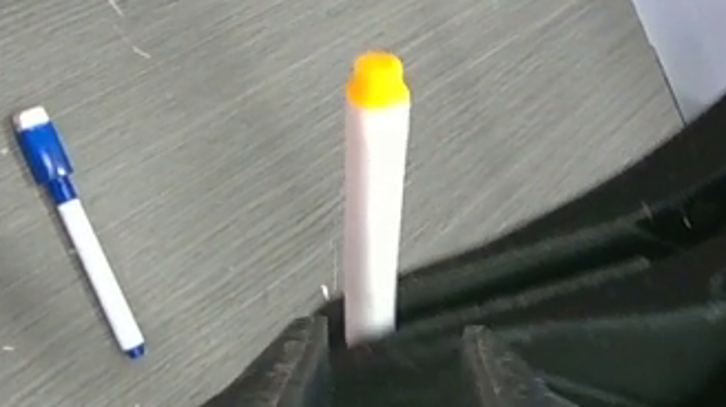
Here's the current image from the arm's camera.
sideways move to the blue pen @ (40, 147): left by 5.7 in
the blue pen @ (40, 147) offset from the gripper tips along pointing direction: 6.6 in
